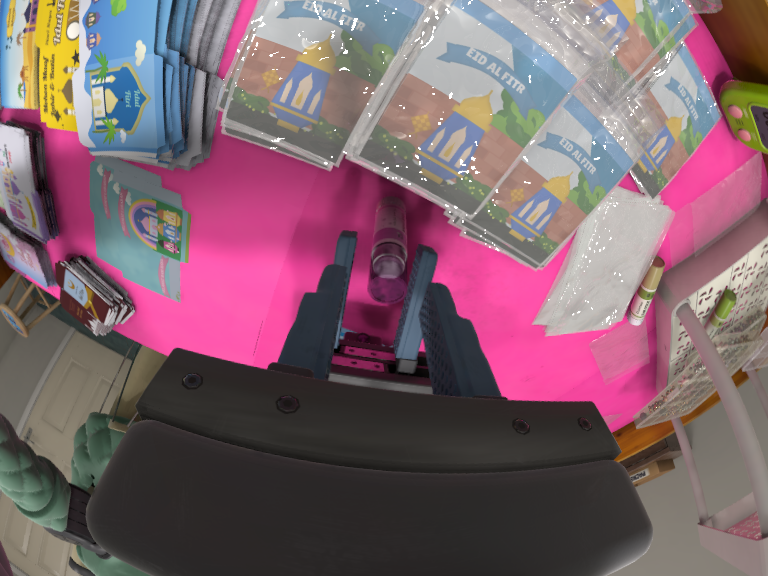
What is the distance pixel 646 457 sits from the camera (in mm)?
735

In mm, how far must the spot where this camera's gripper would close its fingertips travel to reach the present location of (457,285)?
123

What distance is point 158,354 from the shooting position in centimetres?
84.3

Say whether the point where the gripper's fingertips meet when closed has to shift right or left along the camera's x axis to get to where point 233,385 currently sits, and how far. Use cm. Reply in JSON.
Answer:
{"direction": "left", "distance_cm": 3.0}

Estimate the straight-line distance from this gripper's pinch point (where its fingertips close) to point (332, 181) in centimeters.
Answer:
9.4

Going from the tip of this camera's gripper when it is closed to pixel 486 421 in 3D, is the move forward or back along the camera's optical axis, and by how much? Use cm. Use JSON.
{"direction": "back", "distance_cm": 9.1}

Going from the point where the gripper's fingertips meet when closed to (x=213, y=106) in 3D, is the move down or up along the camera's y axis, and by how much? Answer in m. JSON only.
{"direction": "up", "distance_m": 0.118}

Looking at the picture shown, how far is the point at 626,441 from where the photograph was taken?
20.08 inches

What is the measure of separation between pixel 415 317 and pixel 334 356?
2.48 inches

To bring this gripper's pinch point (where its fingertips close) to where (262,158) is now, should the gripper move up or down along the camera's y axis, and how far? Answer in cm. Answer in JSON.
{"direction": "up", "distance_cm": 8.8}

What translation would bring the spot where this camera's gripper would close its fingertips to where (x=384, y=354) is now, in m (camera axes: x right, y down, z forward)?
(0.000, 0.047, 0.076)

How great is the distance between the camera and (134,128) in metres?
0.139

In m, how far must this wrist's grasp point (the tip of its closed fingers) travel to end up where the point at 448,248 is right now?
0.100

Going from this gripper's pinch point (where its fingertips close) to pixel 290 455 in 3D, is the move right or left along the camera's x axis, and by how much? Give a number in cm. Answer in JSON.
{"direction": "left", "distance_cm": 1.6}

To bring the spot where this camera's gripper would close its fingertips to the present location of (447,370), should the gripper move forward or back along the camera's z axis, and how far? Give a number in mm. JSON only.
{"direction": "back", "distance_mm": 53}

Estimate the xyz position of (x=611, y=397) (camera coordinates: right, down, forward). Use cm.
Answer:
(38.8, 18.7, 41.8)

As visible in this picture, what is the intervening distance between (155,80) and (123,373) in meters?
2.619

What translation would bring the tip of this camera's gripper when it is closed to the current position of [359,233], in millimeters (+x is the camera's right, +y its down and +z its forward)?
(-18, -42, 76)

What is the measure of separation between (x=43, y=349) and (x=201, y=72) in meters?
2.985

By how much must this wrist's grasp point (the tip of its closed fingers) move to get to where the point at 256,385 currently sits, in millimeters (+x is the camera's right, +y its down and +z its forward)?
(-26, 18, -95)
